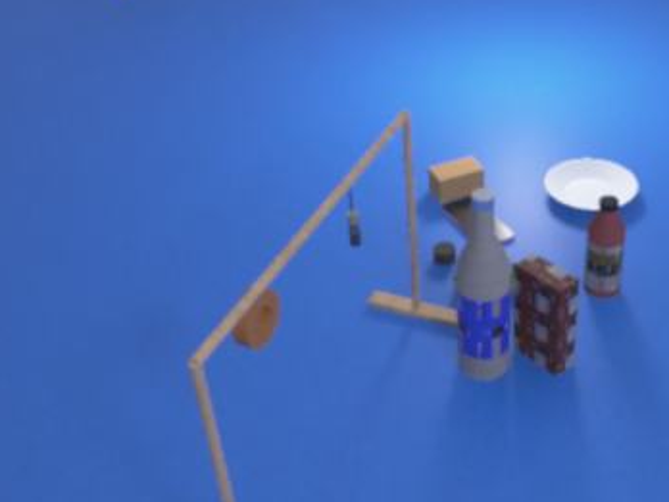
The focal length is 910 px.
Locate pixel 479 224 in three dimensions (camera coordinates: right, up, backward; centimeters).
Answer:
(19.3, 3.5, -119.8)

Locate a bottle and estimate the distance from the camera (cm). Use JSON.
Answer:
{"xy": [483, 295], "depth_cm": 124.0}

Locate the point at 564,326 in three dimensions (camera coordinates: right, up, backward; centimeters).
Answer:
(32.4, -10.6, -127.7)

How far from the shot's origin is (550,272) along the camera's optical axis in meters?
1.264

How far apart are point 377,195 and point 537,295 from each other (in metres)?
0.537

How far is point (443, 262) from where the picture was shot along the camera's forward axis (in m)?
1.551

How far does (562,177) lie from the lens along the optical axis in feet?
5.616

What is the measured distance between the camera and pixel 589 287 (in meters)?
1.452

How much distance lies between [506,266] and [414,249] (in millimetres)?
190

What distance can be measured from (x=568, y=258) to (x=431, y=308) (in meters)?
0.269

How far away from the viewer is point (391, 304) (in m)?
1.471

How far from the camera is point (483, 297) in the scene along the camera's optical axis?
1242 millimetres

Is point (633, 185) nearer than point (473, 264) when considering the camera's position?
No

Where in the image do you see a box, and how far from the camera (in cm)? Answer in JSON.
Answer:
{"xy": [456, 179], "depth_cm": 168.1}

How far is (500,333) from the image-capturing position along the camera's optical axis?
1.290 metres

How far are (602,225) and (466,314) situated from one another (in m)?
0.278

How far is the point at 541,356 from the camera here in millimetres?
1334
